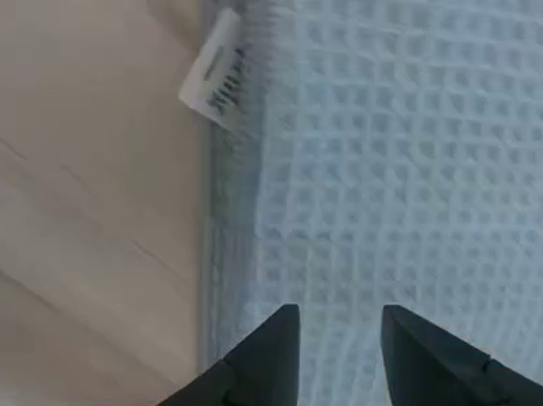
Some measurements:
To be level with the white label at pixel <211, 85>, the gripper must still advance 2.2 cm.
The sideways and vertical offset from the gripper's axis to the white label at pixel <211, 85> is 3.3 cm left and 5.5 cm up.
